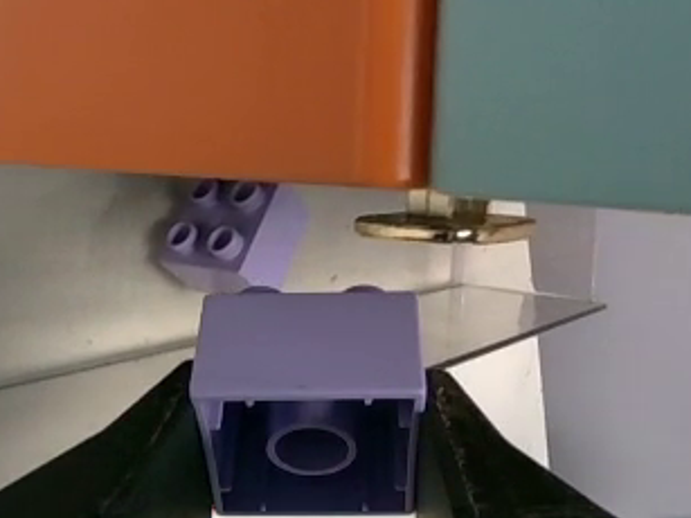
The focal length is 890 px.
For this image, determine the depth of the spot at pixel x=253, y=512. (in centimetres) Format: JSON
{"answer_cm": 14.1}

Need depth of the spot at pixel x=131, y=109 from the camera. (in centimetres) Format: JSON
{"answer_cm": 11.5}

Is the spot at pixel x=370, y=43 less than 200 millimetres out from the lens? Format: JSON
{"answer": true}

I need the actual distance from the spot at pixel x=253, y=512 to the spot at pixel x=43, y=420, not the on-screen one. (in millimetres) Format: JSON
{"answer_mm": 123}

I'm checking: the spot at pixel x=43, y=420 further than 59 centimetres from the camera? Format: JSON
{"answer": false}

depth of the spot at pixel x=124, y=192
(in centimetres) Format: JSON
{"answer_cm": 26.1}

